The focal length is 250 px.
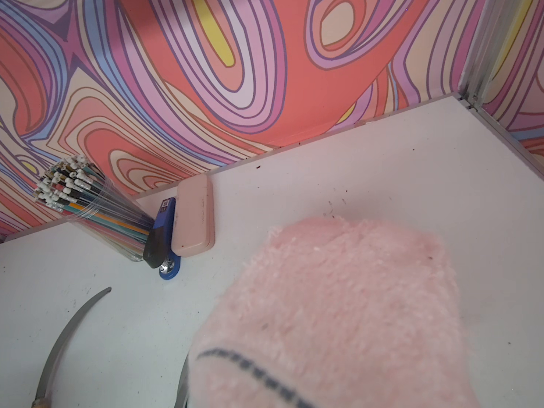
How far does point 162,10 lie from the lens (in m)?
0.382

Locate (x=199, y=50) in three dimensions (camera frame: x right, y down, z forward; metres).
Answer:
(-0.122, -0.243, 0.424)

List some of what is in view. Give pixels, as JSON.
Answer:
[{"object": "rag", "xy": [340, 309]}]

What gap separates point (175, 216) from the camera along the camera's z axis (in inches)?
18.79

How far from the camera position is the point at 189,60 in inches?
17.02

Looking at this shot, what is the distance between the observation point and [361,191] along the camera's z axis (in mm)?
429

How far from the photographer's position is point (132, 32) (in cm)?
39.5

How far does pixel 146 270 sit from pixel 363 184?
42.6cm

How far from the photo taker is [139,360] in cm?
37.6

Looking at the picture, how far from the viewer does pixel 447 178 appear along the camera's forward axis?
39.5 cm

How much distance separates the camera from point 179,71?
1.457 feet

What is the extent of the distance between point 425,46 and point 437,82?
3.31 inches

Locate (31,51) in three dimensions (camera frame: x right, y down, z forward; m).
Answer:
(-0.377, -0.224, 0.400)

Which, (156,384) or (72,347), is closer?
(156,384)

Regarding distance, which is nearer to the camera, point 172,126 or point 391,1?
point 391,1

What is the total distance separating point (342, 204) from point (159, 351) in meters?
0.361

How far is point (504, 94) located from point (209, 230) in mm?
589

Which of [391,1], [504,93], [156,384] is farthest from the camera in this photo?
[504,93]
